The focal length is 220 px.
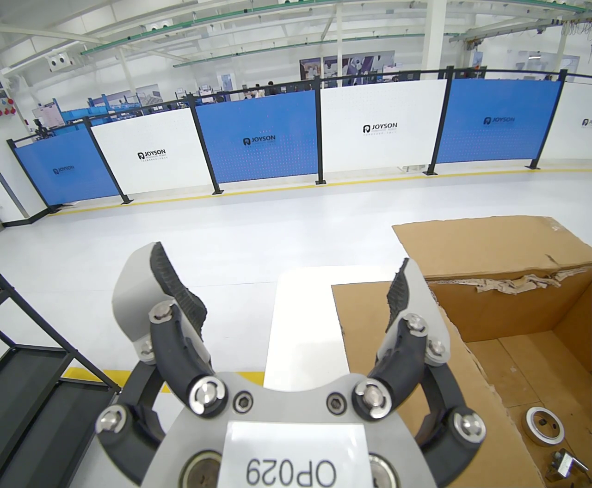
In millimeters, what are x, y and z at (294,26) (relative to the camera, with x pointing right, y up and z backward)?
(199, 7491, -6972)

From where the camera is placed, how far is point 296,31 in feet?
23.149

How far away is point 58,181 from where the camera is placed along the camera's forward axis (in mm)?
3017

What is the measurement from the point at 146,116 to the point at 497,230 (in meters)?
3.386

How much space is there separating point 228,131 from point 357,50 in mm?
8324

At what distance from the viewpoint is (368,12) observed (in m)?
6.624

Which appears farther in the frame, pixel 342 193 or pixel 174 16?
pixel 174 16

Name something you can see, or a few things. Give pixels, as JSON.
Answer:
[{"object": "small metal block", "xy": [563, 464]}, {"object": "flat metal ring", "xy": [544, 427]}, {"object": "black rack", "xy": [36, 369]}]

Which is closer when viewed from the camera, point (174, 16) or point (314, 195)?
point (314, 195)

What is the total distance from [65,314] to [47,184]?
2.920m

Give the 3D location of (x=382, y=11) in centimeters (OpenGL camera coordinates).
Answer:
(308.8, 782.5, -659.1)

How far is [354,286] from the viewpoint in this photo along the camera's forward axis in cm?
48.7

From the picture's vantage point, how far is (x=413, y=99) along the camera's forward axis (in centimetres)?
236.0

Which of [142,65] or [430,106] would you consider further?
[142,65]

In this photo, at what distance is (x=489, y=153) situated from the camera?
2637 mm

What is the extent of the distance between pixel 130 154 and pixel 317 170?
246.8 centimetres

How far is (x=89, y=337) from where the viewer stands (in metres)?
1.297

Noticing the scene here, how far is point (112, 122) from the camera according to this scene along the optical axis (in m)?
2.599
